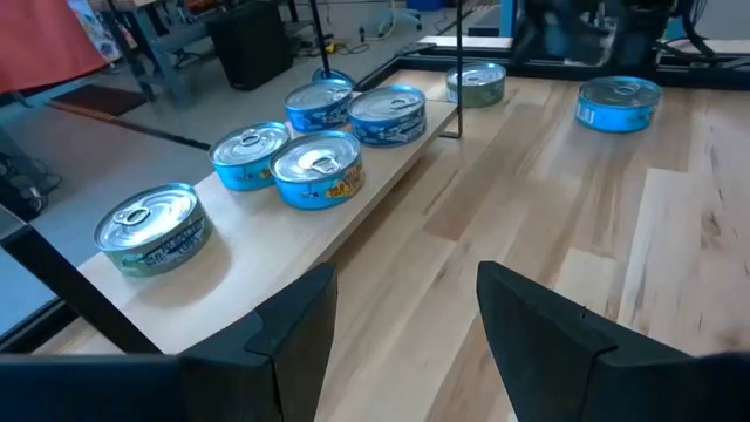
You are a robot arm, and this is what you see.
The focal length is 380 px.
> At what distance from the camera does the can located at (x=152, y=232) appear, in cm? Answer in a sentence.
From the lens, the can located at (x=152, y=232) is about 29.7 cm away.
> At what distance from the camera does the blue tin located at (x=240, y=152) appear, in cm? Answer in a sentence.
From the lens, the blue tin located at (x=240, y=152) is about 38.3 cm away.
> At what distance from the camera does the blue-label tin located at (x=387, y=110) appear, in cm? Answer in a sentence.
From the lens, the blue-label tin located at (x=387, y=110) is about 40.3 cm away.
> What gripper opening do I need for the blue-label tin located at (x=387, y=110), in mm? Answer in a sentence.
The real width of the blue-label tin located at (x=387, y=110) is roughly 79 mm.
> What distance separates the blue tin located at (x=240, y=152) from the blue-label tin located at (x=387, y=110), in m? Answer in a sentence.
The straight-line distance between the blue tin located at (x=240, y=152) and the blue-label tin located at (x=387, y=110) is 0.157 m.
